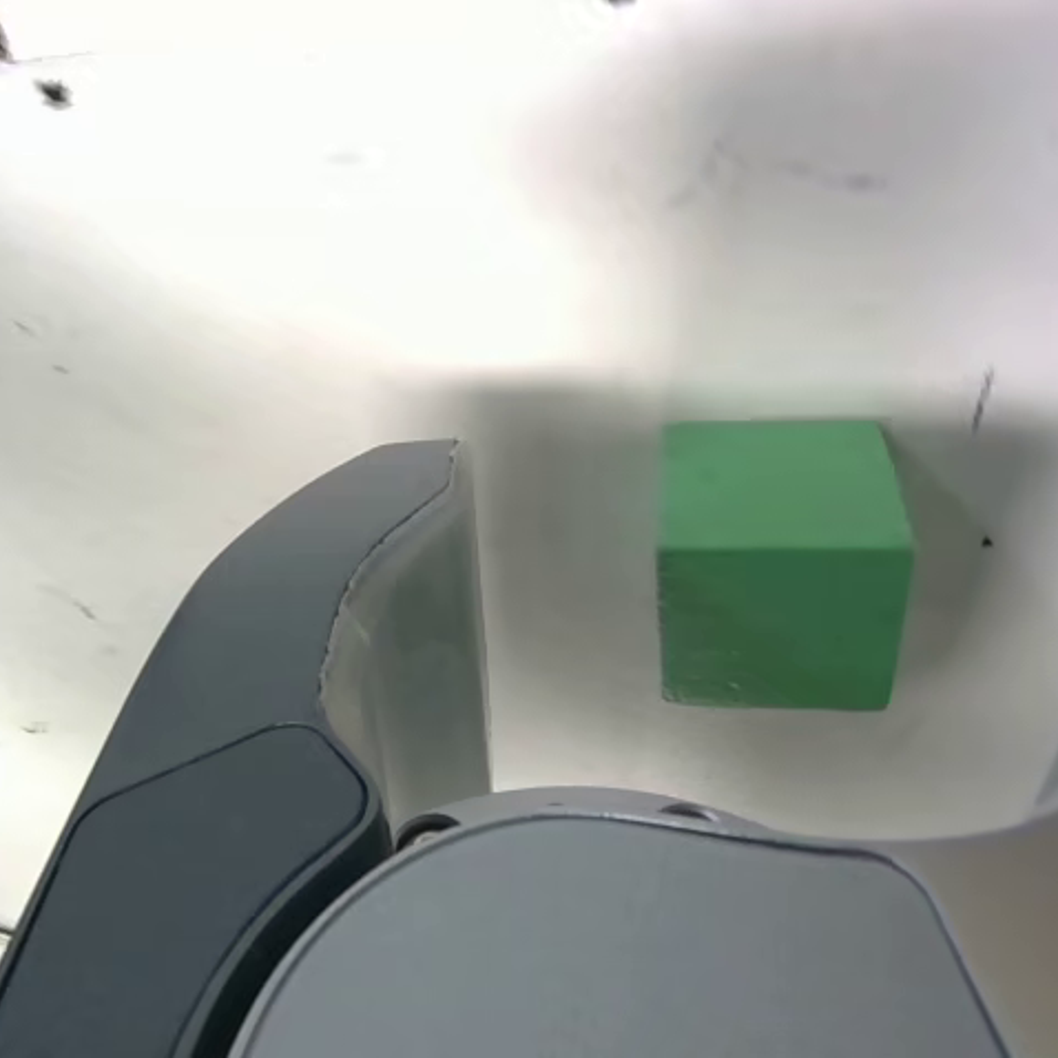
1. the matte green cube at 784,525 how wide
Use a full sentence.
To grasp the matte green cube at 784,525, the gripper must open about 3.6 centimetres.
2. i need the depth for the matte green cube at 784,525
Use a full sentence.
By my estimate, the matte green cube at 784,525 is 13.3 centimetres from the camera.
